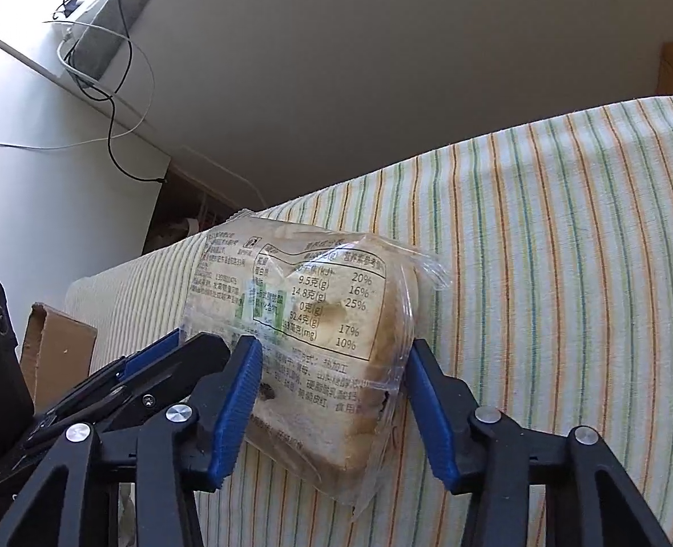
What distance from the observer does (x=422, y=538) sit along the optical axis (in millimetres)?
102

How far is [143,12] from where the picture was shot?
1.062 feet

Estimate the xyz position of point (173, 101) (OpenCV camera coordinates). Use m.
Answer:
(-0.260, -0.272, 0.471)

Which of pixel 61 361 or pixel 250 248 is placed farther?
pixel 61 361

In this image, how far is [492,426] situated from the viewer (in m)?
0.072

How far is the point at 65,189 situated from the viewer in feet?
1.520

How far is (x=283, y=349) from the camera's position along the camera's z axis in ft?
0.382

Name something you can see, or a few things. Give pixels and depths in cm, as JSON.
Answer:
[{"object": "cardboard box", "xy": [52, 347], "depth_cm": 26.5}]

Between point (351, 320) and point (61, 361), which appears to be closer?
point (351, 320)

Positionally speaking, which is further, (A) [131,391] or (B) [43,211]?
(B) [43,211]

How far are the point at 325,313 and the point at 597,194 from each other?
0.111m

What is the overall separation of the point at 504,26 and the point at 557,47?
0.087m

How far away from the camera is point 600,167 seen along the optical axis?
10.4 cm

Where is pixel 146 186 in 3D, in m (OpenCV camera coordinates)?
(-0.378, -0.170, 0.611)

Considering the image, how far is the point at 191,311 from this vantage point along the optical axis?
6.01 inches

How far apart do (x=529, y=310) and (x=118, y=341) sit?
1.047 feet

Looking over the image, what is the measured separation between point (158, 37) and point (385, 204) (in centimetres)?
44.8

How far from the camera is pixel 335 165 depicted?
1.968ft
